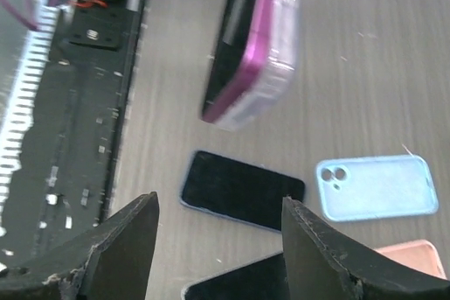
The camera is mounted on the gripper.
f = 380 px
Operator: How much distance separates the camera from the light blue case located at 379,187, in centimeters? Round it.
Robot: 48
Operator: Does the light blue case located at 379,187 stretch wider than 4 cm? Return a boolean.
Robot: true
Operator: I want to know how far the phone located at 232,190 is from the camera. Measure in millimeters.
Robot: 447
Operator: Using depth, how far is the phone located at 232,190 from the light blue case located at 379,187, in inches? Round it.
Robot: 7
